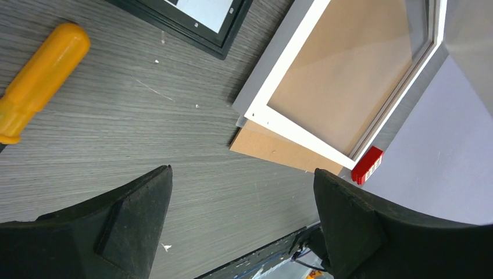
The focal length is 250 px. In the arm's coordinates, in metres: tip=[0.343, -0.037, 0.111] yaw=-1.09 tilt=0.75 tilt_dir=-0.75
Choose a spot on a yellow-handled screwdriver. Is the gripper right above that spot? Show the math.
Yellow-handled screwdriver: at (40, 78)
Going straight down, the gripper lands at: (165, 109)
Error right in the image: about -0.070 m
Error up in the image: about 0.052 m
Image right, in the arm's axes = (cos(yaw), sin(yaw)) = (cos(-1.09), sin(-1.09)) = (0.462, -0.887)
Image up, in the arm's axes = (-sin(yaw), cos(yaw)) = (0.887, 0.462)
Move = error right * image right + error up * image up = -0.070 * (0.462, -0.887) + 0.052 * (0.887, 0.462) = (0.014, 0.086) m
Target = tip + move = (0.343, -0.037) + (0.014, 0.086) = (0.357, 0.049) m
Length of the move = sqrt(0.014^2 + 0.086^2) = 0.087 m
Lined up (within 0.02 m)? 0.087 >= 0.02, so no
